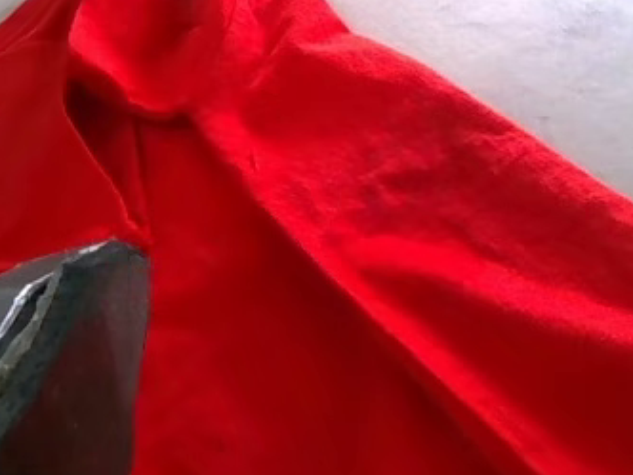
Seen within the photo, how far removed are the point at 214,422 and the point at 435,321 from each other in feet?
0.183

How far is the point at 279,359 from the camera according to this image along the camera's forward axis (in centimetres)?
18.3

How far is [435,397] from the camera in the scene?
161mm

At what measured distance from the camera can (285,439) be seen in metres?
0.170

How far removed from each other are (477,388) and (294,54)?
0.131 metres

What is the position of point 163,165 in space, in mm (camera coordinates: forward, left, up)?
(233, 48, 23)

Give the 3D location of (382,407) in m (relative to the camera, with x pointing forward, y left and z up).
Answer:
(0.167, -0.015, -0.037)

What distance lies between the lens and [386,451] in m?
0.161

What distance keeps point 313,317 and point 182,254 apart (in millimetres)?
46

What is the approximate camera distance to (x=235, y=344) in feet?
0.619

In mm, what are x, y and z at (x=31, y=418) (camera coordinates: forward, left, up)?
(65, 24, -15)

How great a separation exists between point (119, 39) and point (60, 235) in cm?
8.0

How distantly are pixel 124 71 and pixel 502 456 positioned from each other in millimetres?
173

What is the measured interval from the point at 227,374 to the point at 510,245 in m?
0.076

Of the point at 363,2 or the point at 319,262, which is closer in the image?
the point at 319,262

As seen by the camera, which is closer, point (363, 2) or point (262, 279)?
point (262, 279)

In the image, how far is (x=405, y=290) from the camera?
180mm

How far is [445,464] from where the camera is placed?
15.6 centimetres

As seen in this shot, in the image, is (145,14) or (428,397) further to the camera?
(145,14)

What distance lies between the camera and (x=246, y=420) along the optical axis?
175 millimetres

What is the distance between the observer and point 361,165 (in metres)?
0.211
